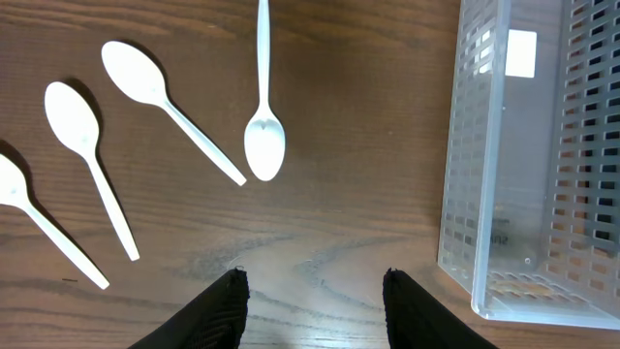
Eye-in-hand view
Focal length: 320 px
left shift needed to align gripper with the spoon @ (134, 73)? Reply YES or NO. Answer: YES.
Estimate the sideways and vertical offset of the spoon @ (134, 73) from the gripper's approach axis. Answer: 0.161 metres to the left, 0.031 metres up.
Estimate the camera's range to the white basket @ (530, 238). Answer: 0.307 metres.
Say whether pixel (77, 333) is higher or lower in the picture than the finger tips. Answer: Lower.
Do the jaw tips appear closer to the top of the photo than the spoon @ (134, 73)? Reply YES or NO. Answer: NO.
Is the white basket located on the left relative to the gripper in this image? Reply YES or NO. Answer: NO.
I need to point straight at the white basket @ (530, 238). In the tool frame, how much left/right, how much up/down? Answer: 0.215 metres to the right, 0.119 metres down.
